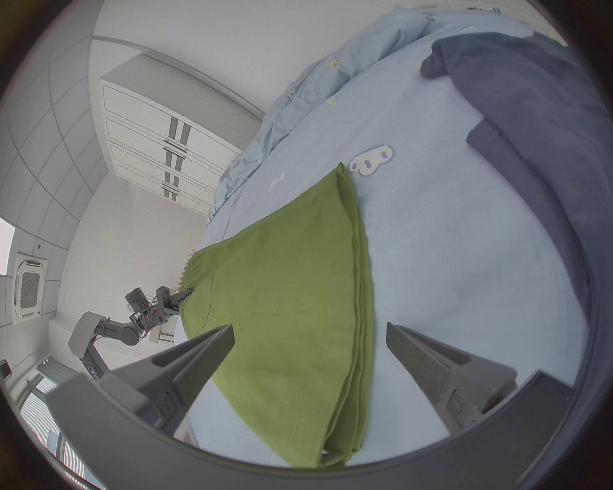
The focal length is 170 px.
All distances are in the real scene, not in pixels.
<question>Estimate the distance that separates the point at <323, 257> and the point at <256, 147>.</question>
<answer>Around 0.573 m.</answer>
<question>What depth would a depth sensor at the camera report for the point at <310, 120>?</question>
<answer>Around 0.349 m.</answer>
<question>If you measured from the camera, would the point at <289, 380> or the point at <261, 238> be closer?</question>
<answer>The point at <289, 380>.</answer>
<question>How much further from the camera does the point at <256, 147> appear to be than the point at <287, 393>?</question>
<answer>Around 0.432 m.</answer>
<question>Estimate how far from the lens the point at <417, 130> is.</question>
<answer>Around 0.121 m.</answer>
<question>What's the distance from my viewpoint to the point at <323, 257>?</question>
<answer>Around 0.149 m.</answer>
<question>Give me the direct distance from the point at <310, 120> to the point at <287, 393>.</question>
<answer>Around 0.494 m.</answer>
